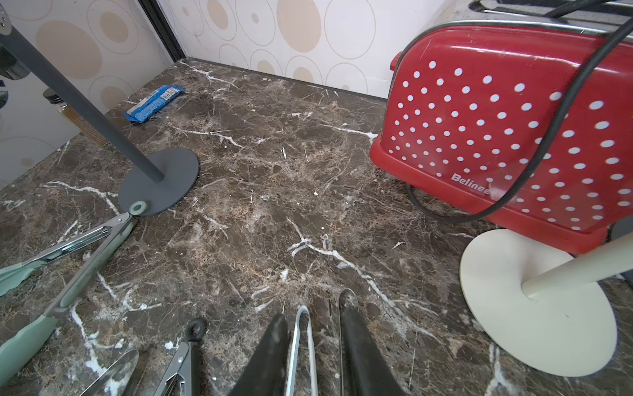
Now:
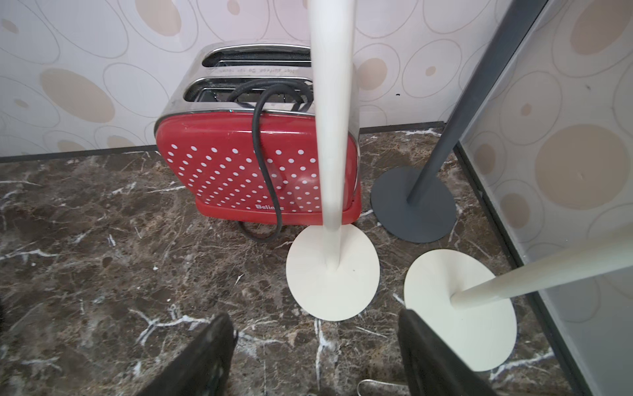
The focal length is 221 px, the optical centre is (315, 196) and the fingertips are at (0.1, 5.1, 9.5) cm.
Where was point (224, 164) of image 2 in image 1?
[479, 104]
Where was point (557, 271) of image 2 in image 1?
out of view
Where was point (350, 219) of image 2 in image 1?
[573, 248]
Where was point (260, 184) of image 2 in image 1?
[500, 148]
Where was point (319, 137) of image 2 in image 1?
out of view
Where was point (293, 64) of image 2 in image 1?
out of view
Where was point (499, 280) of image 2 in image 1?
out of view
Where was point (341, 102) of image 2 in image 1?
out of view
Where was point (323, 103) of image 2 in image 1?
out of view
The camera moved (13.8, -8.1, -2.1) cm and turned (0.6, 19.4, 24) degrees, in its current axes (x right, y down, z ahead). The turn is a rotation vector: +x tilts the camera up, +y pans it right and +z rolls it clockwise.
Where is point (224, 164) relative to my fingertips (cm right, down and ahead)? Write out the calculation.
Same point in image 1: (479, 104)
Lens distortion: small
Without the rotation = (479, 104) rotated by (-0.6, -19.4, -24) degrees = (344, 82)
Disparity in x = 344 - 224 = 120 px
Pixels from centre = 344 - 315 = 29 px
Depth = (focal length * move right - pixels from centre * move ahead) / disparity = (221 * 13.8 - 29 * (-2.1)) / 120 = (3049.8 - (-60.9)) / 120 = 3110.7 / 120 = 25.9 cm
Right of the camera: about -10.6 cm
Down from the camera: about -3.5 cm
From the fingertips = (right, down, depth) - fingertips = (-10.6, -3.5, 25.9) - (0.1, 5.1, 9.5) = (-10.7, -8.6, 16.4) cm
Between the fingers? no
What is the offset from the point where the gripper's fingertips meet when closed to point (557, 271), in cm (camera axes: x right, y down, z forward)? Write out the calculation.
Same point in image 1: out of view, so can't triangulate
Depth: about 16.2 cm
Right of the camera: about 17.8 cm
Down from the camera: about 5.1 cm
From the fingertips = (right, down, depth) - fingertips = (17.8, 5.1, 16.2) - (0.1, 5.1, 9.5) = (17.7, 0.0, 6.7) cm
Between the fingers? no
